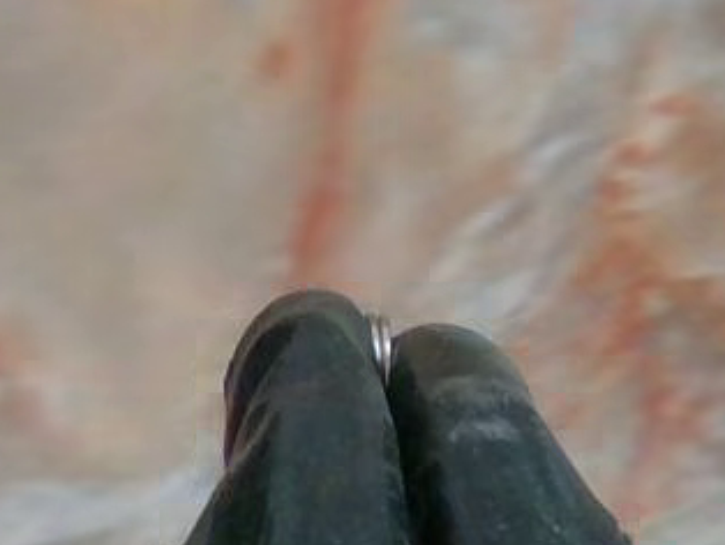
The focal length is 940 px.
Query: From the camera's point of view, is point (437, 176) or point (111, 75) farther away?
Result: point (437, 176)
Query: which is deeper point (506, 222) or point (647, 324)
Result: point (647, 324)
Query: Say whether the marble panel located at (490, 112) is located less than 0.3 m from the camera that shot this. Return a boolean.
Result: false
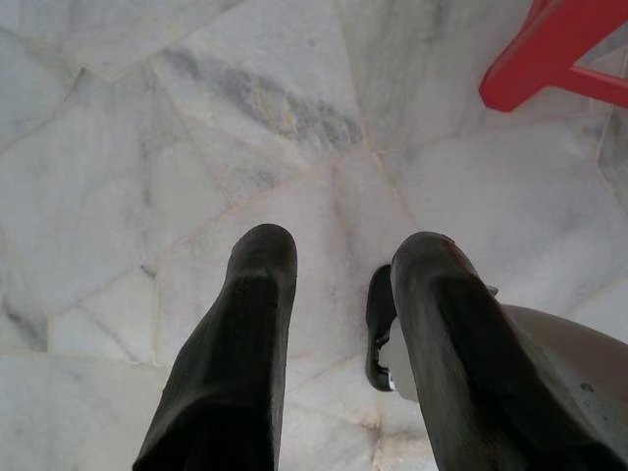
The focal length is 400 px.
Query: Say whether the marble floor located at (197, 127) is located less than 2 m from the camera that shot this. Return a boolean.
Result: true
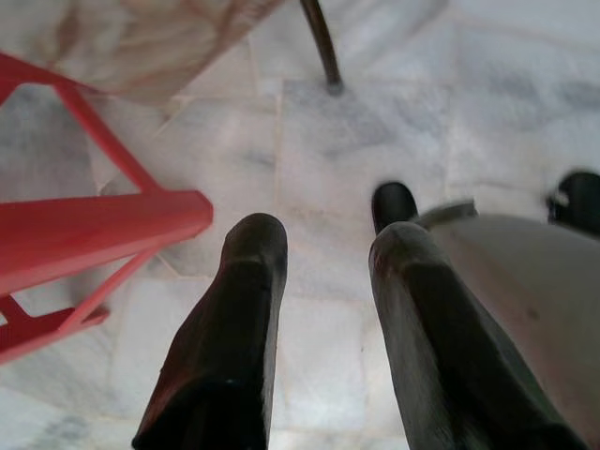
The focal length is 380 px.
Query: Say whether point (233, 26) is located less than 0.1 m from the camera that shot this. Return a boolean.
Result: false
